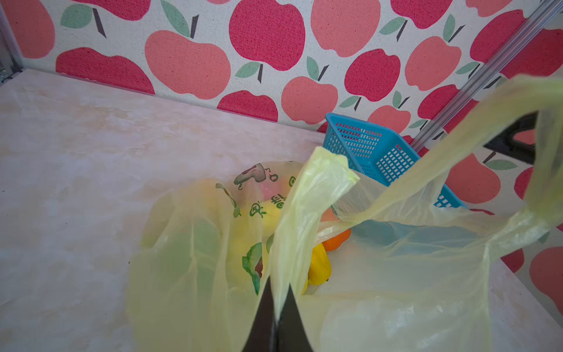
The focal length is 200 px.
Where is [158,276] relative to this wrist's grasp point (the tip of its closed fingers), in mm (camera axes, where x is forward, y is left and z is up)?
(139, 141, -65)

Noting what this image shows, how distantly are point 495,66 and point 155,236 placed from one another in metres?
0.991

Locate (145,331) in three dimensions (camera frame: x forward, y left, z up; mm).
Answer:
(202, 135, -152)

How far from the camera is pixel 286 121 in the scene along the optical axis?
0.633 m

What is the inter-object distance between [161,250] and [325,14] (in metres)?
0.554

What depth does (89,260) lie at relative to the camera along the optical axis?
22.5 centimetres

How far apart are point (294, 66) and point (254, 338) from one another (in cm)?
56.3

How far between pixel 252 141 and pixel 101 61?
1.179 feet

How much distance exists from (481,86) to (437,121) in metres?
0.145

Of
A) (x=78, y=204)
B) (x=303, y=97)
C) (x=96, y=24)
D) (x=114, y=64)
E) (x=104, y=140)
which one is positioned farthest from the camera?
(x=303, y=97)

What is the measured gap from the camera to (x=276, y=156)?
47.6 centimetres

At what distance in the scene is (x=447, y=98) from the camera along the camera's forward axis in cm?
70.3

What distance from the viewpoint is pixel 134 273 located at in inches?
9.08

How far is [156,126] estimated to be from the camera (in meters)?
0.398

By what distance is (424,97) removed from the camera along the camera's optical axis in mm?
683

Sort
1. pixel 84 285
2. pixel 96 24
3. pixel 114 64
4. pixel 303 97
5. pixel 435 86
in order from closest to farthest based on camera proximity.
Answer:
pixel 84 285 < pixel 96 24 < pixel 114 64 < pixel 303 97 < pixel 435 86

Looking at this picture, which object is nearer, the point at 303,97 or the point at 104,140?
the point at 104,140

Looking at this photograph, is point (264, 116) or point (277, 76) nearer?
point (277, 76)

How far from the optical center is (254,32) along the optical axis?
17.92 inches

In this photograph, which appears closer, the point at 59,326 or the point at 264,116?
the point at 59,326

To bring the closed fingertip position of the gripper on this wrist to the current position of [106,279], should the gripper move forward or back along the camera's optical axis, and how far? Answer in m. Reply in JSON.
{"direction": "forward", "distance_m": 0.123}

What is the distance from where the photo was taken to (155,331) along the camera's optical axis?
0.665ft

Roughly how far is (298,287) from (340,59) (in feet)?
1.925

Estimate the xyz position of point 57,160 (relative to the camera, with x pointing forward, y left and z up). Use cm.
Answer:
(28.4, 31.8, 1.6)

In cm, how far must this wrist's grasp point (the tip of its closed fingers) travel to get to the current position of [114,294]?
22.4

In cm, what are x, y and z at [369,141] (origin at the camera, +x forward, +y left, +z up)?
(57.2, -26.6, 8.4)

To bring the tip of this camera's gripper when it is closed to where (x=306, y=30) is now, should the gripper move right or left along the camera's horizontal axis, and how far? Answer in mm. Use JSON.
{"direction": "right", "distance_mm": 70}
